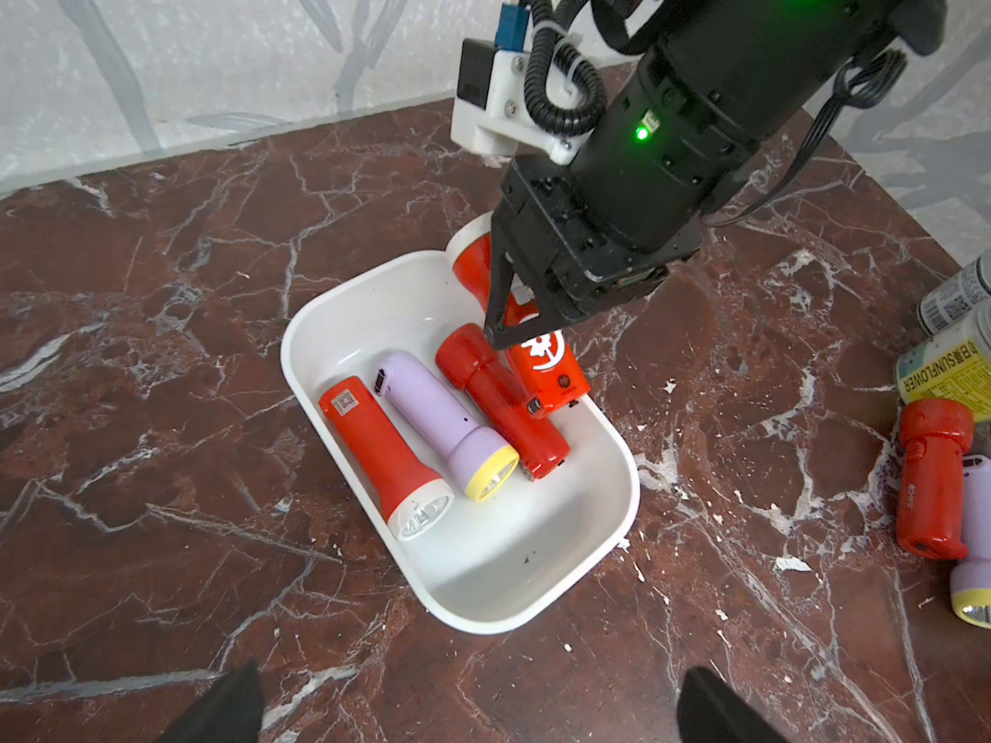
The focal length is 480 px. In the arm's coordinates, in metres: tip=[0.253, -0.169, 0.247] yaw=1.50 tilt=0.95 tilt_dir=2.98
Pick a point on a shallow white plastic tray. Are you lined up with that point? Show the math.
Shallow white plastic tray: pixel (502, 556)
Going straight down, the gripper lands at: (422, 687)
Error right in the picture ~ 0.055 m
Error up in the picture ~ 0.078 m
Picture right, in the arm's axes = (cos(yaw), sin(yaw)) = (cos(1.50), sin(1.50)) = (0.071, 0.997)
Picture up, in the arm's axes = (-sin(yaw), cos(yaw)) = (-0.997, 0.071)
Move = error right * picture right + error up * picture up = 0.055 * (0.071, 0.997) + 0.078 * (-0.997, 0.071) = (-0.074, 0.060) m
New position = tip + move = (0.253, -0.169) + (-0.074, 0.060) = (0.179, -0.109) m
Distance to move = sqrt((-0.074)**2 + 0.060**2) = 0.095 m
Lined up (within 0.02 m)? 0.095 >= 0.02, so no
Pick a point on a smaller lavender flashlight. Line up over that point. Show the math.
Smaller lavender flashlight: pixel (474, 449)
Going straight down, the gripper lands at: (422, 687)
Error right in the picture ~ 0.028 m
Error up in the picture ~ 0.136 m
Picture right, in the arm's axes = (cos(yaw), sin(yaw)) = (cos(1.50), sin(1.50)) = (0.071, 0.997)
Picture up, in the arm's axes = (-sin(yaw), cos(yaw)) = (-0.997, 0.071)
Move = error right * picture right + error up * picture up = 0.028 * (0.071, 0.997) + 0.136 * (-0.997, 0.071) = (-0.134, 0.038) m
New position = tip + move = (0.253, -0.169) + (-0.134, 0.038) = (0.119, -0.131) m
Distance to move = sqrt((-0.134)**2 + 0.038**2) = 0.139 m
Lined up before moving (within 0.02 m)? 0.139 >= 0.02, so no
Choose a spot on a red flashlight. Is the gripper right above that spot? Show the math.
Red flashlight: pixel (469, 362)
Going straight down, the gripper lands at: (422, 687)
Error right in the picture ~ 0.026 m
Error up in the picture ~ 0.204 m
Picture right, in the arm's axes = (cos(yaw), sin(yaw)) = (cos(1.50), sin(1.50)) = (0.071, 0.997)
Picture up, in the arm's axes = (-sin(yaw), cos(yaw)) = (-0.997, 0.071)
Move = error right * picture right + error up * picture up = 0.026 * (0.071, 0.997) + 0.204 * (-0.997, 0.071) = (-0.202, 0.040) m
New position = tip + move = (0.253, -0.169) + (-0.202, 0.040) = (0.051, -0.129) m
Distance to move = sqrt((-0.202)**2 + 0.040**2) = 0.206 m
Lined up (within 0.02 m)? 0.206 >= 0.02, so no
